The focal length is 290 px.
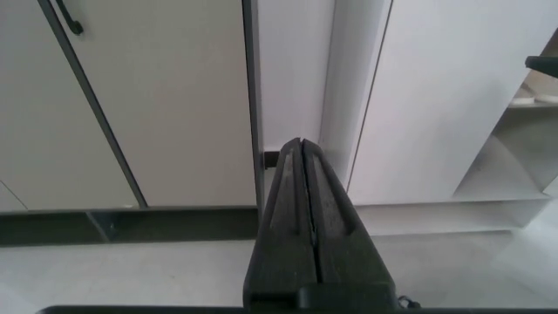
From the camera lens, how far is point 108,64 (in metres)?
0.406

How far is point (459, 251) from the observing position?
0.702m

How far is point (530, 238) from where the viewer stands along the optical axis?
28.66 inches

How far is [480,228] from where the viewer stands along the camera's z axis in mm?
714

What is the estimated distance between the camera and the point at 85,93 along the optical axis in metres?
0.431

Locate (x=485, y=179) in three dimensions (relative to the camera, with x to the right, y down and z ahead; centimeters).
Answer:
(49.9, 4.4, 68.3)

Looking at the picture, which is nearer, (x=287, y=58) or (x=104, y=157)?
(x=104, y=157)

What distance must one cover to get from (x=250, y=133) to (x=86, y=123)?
0.885 feet

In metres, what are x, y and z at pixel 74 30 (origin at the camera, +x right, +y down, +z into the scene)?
(-0.265, -0.171, 0.367)

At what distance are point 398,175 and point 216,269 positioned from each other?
455 millimetres

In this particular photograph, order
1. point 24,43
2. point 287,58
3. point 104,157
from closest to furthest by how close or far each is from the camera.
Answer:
point 24,43, point 104,157, point 287,58

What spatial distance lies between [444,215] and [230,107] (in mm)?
613

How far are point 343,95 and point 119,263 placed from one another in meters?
0.635

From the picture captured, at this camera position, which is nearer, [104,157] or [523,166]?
[104,157]

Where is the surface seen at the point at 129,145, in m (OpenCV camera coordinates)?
(-0.263, -0.028, 0.501)

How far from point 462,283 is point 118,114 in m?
0.793

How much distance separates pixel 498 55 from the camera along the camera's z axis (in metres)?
0.424

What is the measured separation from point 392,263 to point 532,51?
497mm

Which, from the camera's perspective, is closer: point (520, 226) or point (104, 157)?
point (104, 157)

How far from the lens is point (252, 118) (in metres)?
0.479

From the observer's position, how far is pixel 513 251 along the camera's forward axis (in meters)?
0.703

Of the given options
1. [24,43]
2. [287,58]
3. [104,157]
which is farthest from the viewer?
[287,58]

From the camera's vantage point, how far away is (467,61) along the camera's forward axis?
0.429 m
